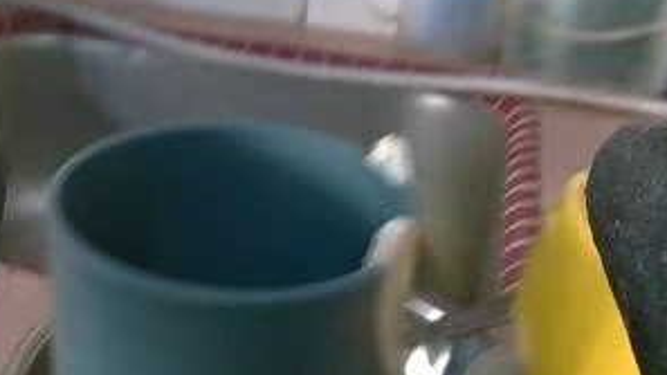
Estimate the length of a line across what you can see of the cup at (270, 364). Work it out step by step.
Physical size ≈ 7.0 cm
Endpoints: (55, 364), (398, 364)
Size in pixels = 398 − 55 = 343 px
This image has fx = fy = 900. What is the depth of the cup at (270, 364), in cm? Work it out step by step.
Depth = focal length × physical size / size in pixels = 900 × 7.0 / 343 = 18.4 cm
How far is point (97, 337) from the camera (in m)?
0.170
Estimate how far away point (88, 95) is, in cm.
66.8
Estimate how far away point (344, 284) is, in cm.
16.1
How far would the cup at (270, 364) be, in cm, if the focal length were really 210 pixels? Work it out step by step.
Depth = focal length × physical size / size in pixels = 210 × 7.0 / 343 = 4.3 cm
